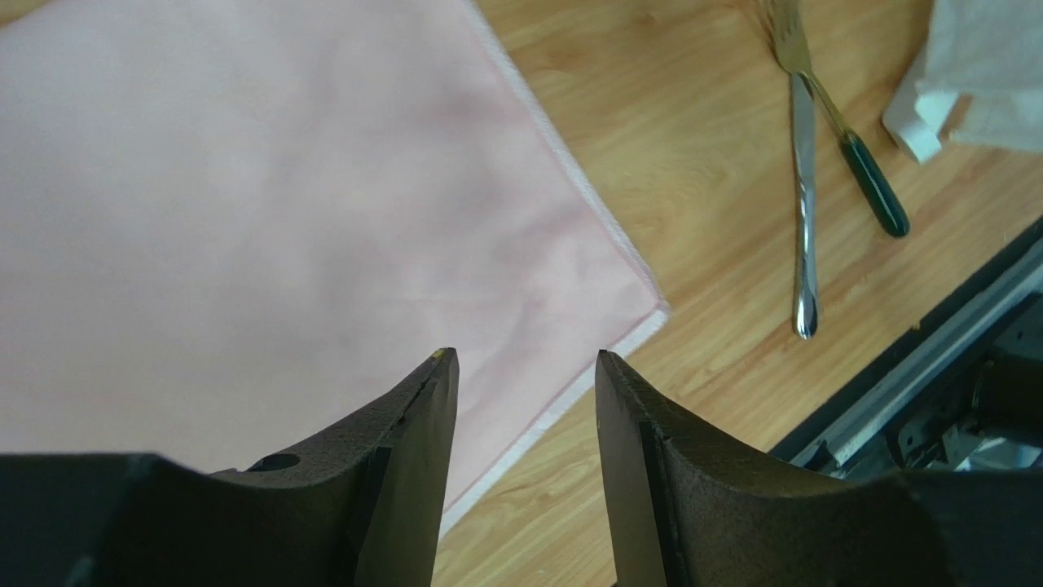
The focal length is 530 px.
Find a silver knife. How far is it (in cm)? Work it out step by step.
Pixel: (805, 306)
Opposite edges: (803, 80), (807, 338)
Size in pixels = √((807 - 803)² + (338 - 80)²) = 258 px
Actual size ≈ 15.4 cm
Distance from the camera = focal length × actual size / size in pixels = 530 × 15.4 / 258 = 31.6 cm
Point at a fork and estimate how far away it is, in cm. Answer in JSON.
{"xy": [787, 29], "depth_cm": 29.8}
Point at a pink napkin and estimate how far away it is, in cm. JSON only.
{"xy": [302, 209], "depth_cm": 21.3}
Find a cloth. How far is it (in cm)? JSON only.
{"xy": [979, 62], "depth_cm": 29.0}
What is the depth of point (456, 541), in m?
0.256
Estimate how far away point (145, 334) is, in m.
0.197
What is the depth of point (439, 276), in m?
0.238
